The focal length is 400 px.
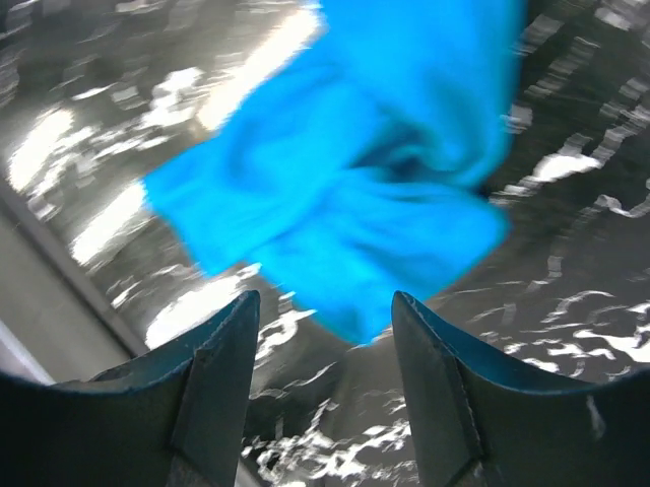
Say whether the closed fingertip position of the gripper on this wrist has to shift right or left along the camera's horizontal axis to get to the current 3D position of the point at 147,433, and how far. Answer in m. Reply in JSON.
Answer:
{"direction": "left", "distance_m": 0.025}

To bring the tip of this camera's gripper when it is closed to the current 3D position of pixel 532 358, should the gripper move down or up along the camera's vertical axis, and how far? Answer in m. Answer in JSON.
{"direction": "down", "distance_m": 0.056}

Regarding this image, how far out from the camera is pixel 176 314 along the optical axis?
0.346 metres

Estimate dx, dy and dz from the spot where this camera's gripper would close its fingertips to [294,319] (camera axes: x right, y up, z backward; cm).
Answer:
(-2.6, -3.6, -16.2)

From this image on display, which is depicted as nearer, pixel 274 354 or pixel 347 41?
pixel 347 41

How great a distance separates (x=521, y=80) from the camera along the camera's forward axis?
21.2cm

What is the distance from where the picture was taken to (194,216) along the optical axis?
292 mm

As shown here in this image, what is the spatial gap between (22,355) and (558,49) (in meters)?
0.549

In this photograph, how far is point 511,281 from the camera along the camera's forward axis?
0.252 metres

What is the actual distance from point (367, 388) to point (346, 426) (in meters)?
0.048

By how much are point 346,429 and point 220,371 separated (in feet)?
0.904

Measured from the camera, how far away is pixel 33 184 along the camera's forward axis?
0.340 m

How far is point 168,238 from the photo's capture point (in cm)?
31.9

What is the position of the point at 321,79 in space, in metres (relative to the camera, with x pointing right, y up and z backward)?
(-0.004, 0.095, -0.224)

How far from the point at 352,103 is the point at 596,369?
23.0 cm

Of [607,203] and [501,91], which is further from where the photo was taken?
[607,203]

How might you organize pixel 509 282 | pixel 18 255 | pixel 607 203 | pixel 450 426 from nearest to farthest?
pixel 450 426, pixel 607 203, pixel 509 282, pixel 18 255

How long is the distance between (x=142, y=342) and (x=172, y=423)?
1.130 ft

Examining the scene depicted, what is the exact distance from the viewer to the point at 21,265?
37.7 cm

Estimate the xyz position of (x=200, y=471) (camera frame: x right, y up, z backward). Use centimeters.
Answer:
(-2.7, -4.6, -8.2)

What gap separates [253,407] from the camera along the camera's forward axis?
14.19 inches

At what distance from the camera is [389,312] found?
0.817ft

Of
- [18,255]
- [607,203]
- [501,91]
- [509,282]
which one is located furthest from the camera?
[18,255]

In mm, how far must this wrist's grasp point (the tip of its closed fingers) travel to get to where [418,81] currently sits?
114

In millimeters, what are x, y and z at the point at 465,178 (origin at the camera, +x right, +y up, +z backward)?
(74, 38, -216)

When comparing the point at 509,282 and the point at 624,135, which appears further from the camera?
the point at 509,282

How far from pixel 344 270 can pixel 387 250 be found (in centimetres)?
3.7
